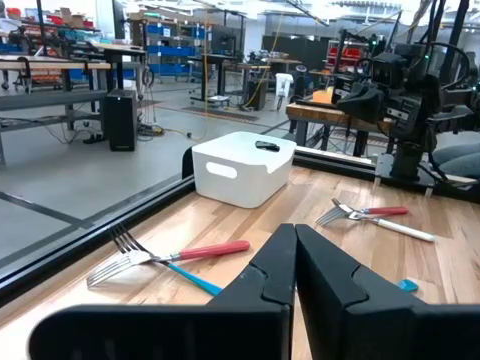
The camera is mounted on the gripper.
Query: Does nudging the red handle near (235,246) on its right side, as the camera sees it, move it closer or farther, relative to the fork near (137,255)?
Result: Closer.
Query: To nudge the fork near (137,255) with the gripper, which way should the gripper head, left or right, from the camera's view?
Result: Left.
